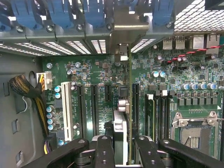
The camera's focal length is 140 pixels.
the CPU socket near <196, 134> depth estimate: 22 cm
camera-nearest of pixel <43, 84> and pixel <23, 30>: pixel <23, 30>
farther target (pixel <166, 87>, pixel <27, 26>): pixel <166, 87>
